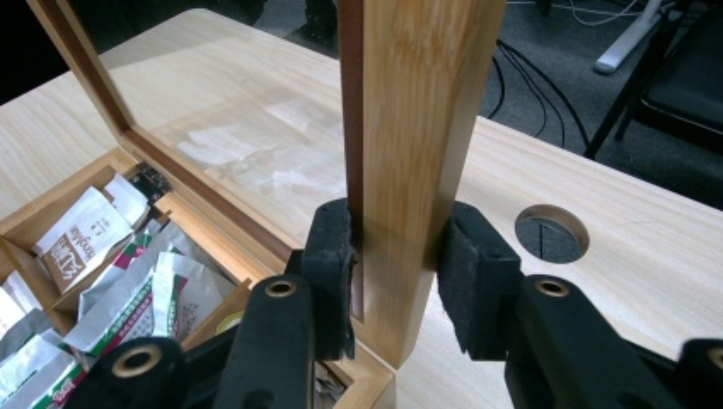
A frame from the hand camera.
Query: depth from camera for the surface at [452, 339]
Use centimeters.
Result: 22.6 cm
Query: Can you see the lid?
Result: Yes
